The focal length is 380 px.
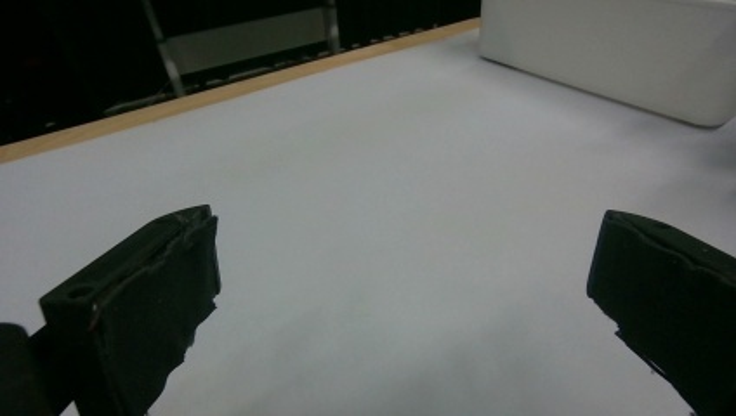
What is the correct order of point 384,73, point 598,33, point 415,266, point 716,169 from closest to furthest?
point 415,266 < point 716,169 < point 598,33 < point 384,73

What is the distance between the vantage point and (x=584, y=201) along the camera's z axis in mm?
254

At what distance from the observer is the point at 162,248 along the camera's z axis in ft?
0.24

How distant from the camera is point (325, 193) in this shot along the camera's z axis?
27.3cm

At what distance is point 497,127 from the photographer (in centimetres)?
33.6

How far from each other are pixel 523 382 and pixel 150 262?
0.519 feet

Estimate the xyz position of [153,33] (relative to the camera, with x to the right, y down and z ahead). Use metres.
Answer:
(-0.823, -0.672, 1.435)

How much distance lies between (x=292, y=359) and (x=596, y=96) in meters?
0.38

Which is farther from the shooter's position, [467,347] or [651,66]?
[651,66]

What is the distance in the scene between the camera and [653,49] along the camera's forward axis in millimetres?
316

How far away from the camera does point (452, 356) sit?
17.4cm

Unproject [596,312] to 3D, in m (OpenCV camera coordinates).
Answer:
(0.115, 0.053, 0.188)

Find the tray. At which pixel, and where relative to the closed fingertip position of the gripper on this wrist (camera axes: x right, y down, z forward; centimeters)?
(608,44), offset (21.0, -15.8, 22.9)

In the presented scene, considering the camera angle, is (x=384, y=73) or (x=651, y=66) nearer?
(x=651, y=66)

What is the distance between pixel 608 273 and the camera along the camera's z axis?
7.3 cm

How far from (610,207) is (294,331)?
0.22 m

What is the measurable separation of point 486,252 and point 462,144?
0.405 feet

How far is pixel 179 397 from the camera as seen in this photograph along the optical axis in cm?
16.5
